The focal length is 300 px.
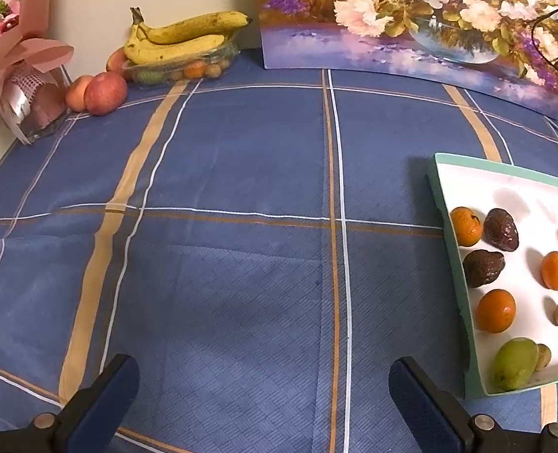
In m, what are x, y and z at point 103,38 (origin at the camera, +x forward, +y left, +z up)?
(0.434, 0.330, 0.386)

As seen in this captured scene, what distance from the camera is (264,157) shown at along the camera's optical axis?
0.316m

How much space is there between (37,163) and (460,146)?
622 millimetres

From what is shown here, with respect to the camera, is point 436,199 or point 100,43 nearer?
point 436,199

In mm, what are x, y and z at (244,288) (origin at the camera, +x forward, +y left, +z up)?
(235, 28, -49)

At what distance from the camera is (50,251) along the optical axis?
0.269 meters

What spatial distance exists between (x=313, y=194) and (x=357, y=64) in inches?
10.94

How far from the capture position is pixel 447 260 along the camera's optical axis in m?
0.239

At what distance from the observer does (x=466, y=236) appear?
0.737 ft

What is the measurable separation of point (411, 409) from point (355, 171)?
25.0 cm

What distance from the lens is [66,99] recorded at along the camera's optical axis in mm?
413

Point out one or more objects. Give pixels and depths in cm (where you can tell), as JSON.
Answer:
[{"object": "pink bouquet", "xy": [7, 70]}, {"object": "fruit container", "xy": [175, 73], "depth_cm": 43.2}]

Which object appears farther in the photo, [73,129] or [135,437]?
[73,129]

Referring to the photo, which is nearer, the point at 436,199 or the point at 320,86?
the point at 436,199

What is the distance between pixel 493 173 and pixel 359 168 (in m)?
0.162

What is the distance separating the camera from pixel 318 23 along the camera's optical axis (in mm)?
377

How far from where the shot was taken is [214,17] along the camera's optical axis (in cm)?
38.0

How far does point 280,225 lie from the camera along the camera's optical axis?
0.267m
